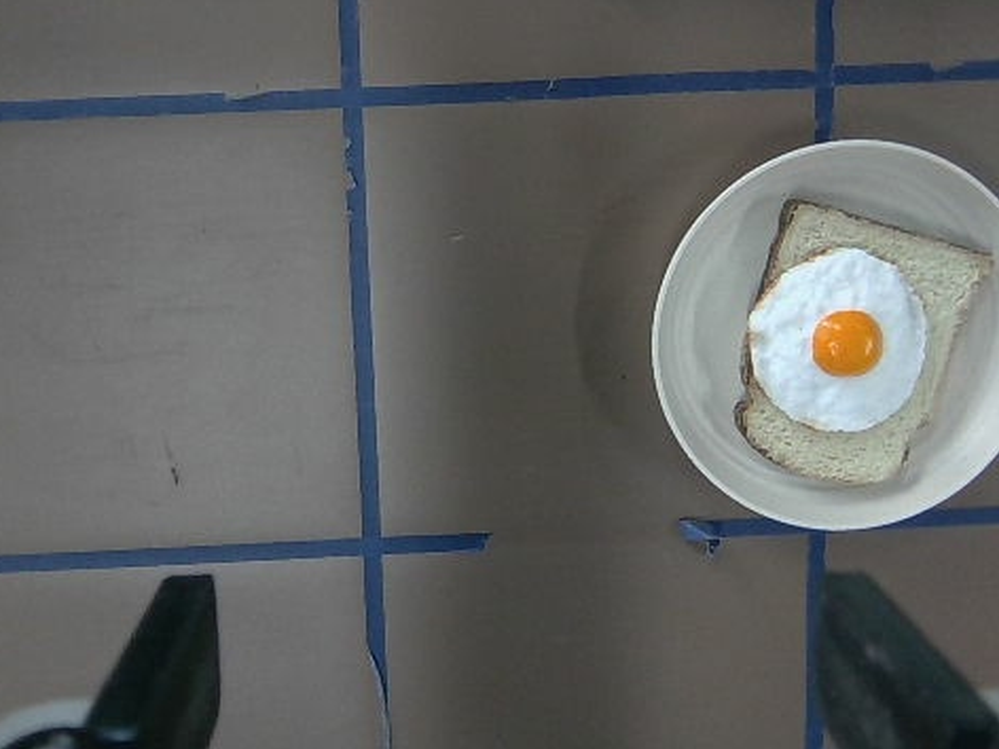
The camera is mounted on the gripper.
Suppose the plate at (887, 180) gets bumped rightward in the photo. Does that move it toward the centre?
no
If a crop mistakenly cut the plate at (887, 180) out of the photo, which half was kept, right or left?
left
